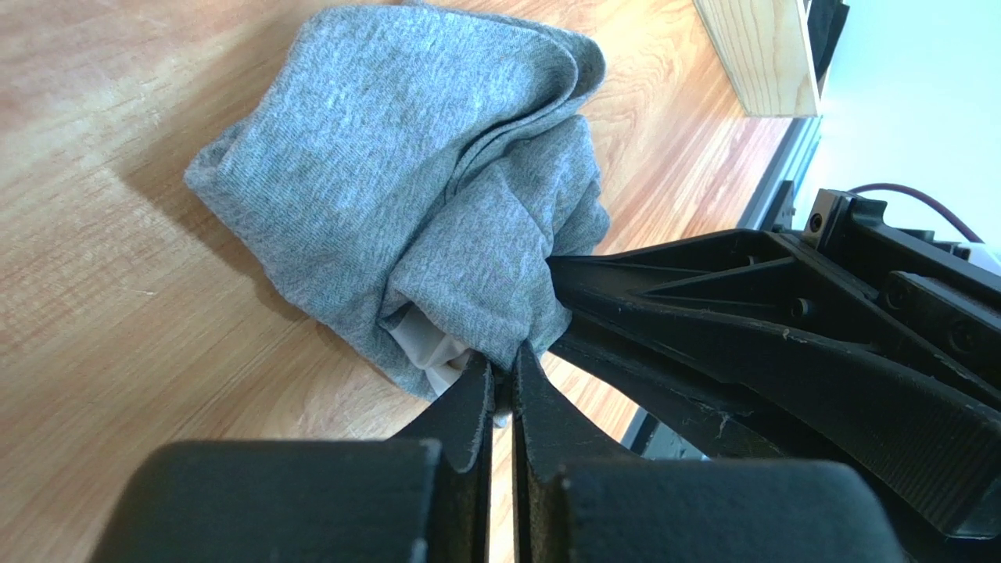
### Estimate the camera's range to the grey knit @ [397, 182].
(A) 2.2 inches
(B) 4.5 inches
B

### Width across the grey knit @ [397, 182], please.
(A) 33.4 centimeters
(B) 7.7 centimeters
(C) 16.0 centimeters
B

